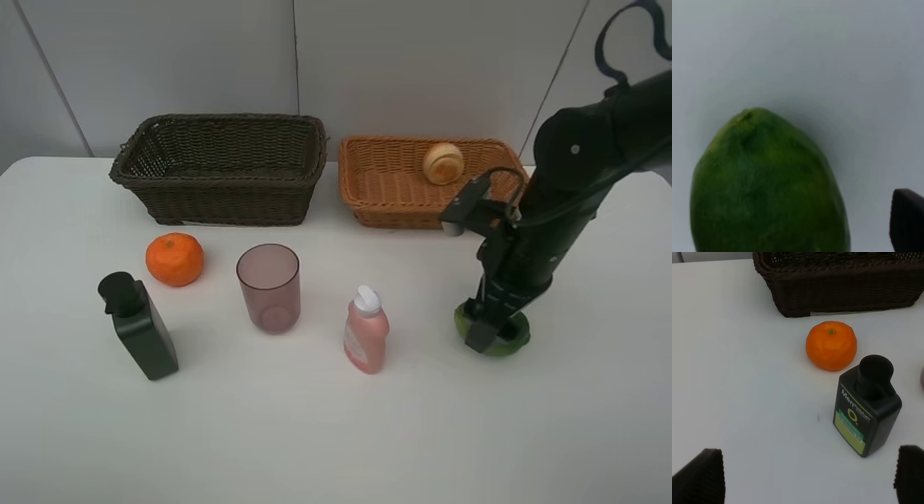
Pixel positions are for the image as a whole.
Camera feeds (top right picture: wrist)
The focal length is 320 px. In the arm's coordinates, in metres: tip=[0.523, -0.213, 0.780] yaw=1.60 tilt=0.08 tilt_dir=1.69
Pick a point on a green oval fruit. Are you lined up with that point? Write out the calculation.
Green oval fruit: pixel (768, 183)
Spot straight below the gripper: (775, 209)
Gap right in the picture ~ -0.004 m
Gap up in the picture ~ 0.019 m
Picture right, in the arm's axes = (cos(yaw), sin(yaw)) = (cos(1.60), sin(1.60)) = (-0.029, 1.000)
Picture up, in the arm's axes = (-sin(yaw), cos(yaw)) = (-1.000, -0.029)
Move = gap right * picture right + gap up * picture up = -0.004 * (-0.029, 1.000) + 0.019 * (-1.000, -0.029) = (-0.019, -0.005) m
Goal = tip + move = (0.523, -0.213) + (-0.019, -0.005) = (0.504, -0.218) m
Distance to move = sqrt((-0.019)**2 + (-0.005)**2) = 0.01965 m
Lined up (within 0.02 m)? 0.01965 < 0.02, so yes
